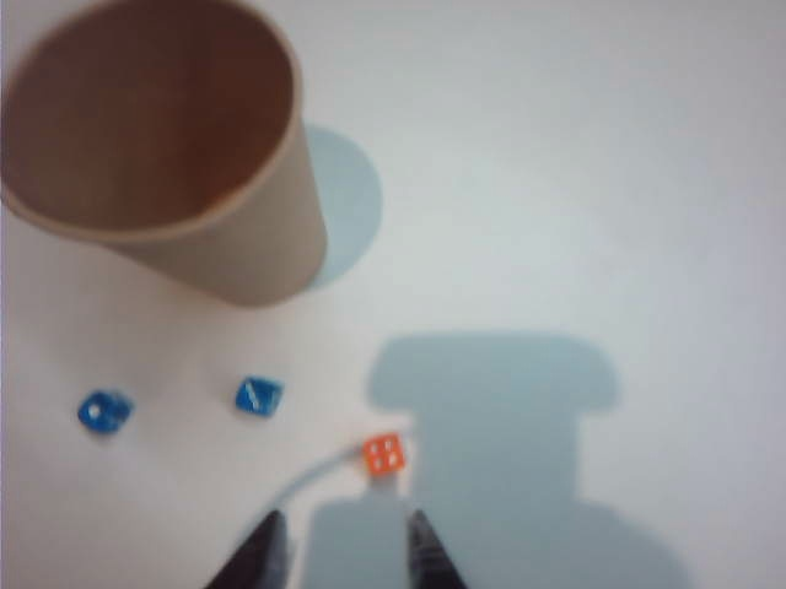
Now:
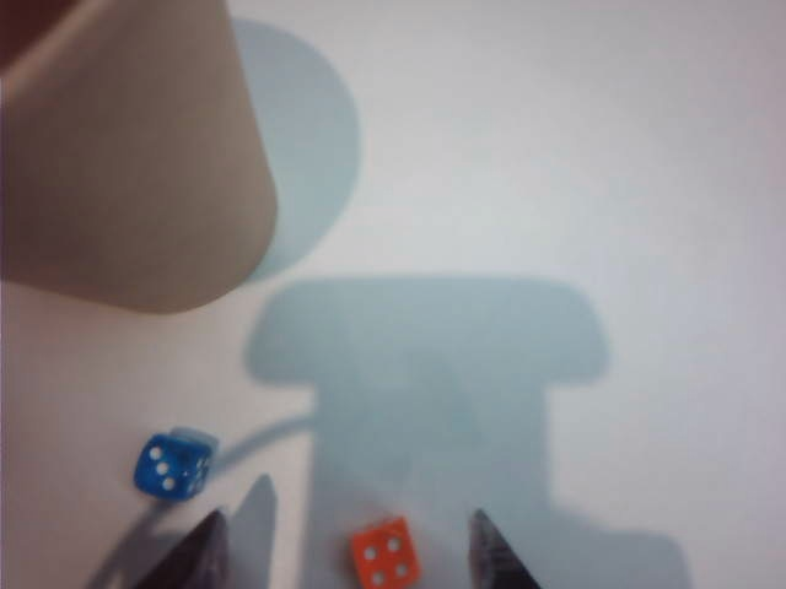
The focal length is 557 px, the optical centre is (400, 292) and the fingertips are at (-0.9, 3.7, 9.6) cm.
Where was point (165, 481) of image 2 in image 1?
[254, 404]
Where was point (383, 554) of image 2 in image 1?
[382, 449]
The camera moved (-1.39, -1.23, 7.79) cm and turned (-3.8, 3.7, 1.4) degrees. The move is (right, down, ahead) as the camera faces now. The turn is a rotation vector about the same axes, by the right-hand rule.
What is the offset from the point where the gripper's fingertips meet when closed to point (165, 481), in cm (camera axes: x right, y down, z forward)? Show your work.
Match in image 1: (254, 404)
Lens distortion: small
Without the rotation = (254, 404) rotated by (3.8, -3.7, -1.4) degrees = (219, 372)
Shift in y = 372 − 481 = -109 px
Pixels from centre = 372 − 292 = 80 px
Depth = (focal length × move down − pixels from centre × move ahead) / shift = (557 × (-1.23) − 80 × 7.79) / (-109) = (-685.11 − 623.2) / (-109) = -1308.31 / (-109) = 12.0 cm
Right of the camera = (x − centre x) × depth / focal length = (165 − 400) × 12.0 / 557 = -5.1 cm
Down from the camera = (y − centre y) × depth / focal length = (481 − 292) × 12.0 / 557 = 4.1 cm
Offset = (right, down, depth) − fingertips = (-5.1, 4.1, 12.0) − (-0.9, 3.7, 9.6) = (-4.2, 0.4, 2.4) cm
Between the fingers? no
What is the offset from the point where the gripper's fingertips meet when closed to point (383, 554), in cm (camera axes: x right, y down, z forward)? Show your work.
Match in image 1: (382, 449)
Lens distortion: small
Without the rotation = (382, 449) rotated by (3.8, -3.7, -1.4) degrees = (350, 411)
Shift in y = 411 − 554 = -143 px
Pixels from centre = 411 − 292 = 119 px
Depth = (focal length × move down − pixels from centre × move ahead) / shift = (557 × (-1.23) − 119 × 7.79) / (-143) = (-685.11 − 927.01) / (-143) = -1612.12 / (-143) = 11.3 cm
Right of the camera = (x − centre x) × depth / focal length = (383 − 400) × 11.3 / 557 = -0.3 cm
Down from the camera = (y − centre y) × depth / focal length = (554 − 292) × 11.3 / 557 = 5.3 cm
Offset = (right, down, depth) − fingertips = (-0.3, 5.3, 11.3) − (-0.9, 3.7, 9.6) = (0.6, 1.6, 1.7) cm
Between the fingers? no
